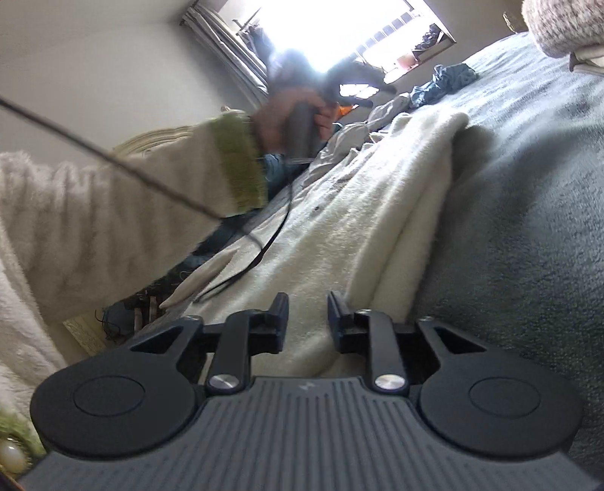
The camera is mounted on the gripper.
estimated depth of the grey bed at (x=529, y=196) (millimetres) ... 102
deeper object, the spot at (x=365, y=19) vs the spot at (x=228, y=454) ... spot at (x=365, y=19)
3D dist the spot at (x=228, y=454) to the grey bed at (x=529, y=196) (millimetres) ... 149
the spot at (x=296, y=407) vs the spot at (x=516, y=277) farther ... spot at (x=516, y=277)
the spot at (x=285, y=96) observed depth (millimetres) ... 286
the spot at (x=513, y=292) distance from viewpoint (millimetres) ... 77
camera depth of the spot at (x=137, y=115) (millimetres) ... 1529
